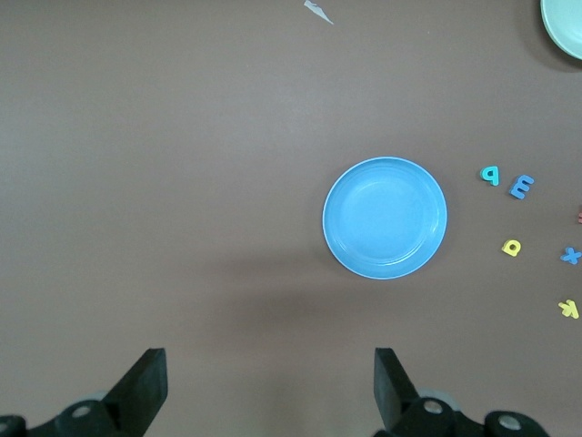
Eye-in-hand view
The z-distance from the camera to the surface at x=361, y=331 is 61 centimetres.
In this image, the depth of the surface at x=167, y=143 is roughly 57 centimetres.
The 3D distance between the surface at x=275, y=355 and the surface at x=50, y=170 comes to 49 centimetres.
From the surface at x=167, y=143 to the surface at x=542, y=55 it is 60 centimetres.
